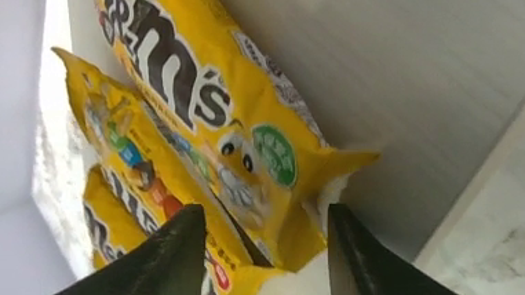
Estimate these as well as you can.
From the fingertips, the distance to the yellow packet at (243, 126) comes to three centimetres.
